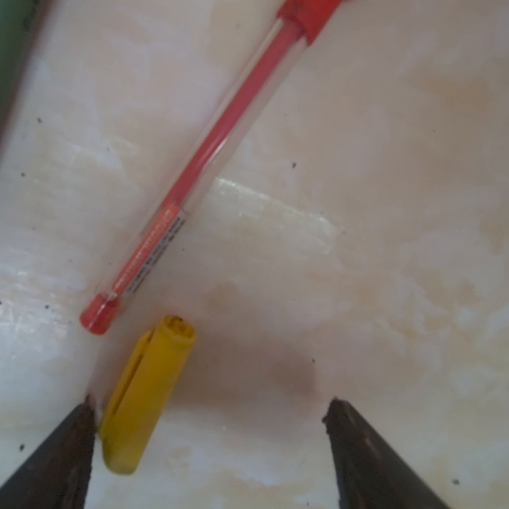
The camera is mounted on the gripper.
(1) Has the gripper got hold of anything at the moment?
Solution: No, its dark jaws are open and nothing is gripped between them.
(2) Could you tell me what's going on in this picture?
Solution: Two dark gripper fingers reach over a pale, mottled surface where a yellow pen cap lies near a clear pen with red ends, with a green object at the upper left corner.
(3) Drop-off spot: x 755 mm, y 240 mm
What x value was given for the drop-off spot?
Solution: 755 mm
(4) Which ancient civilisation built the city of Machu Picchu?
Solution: Machu Picchu was built by the Inca.
(5) Sideways, where's the yellow pen cap seen at (144,395) compared to the fingertips? Measure in mm.
Solution: left 17 millimetres
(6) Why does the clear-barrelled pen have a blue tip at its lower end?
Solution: The end of that pen is actually red, not blue.
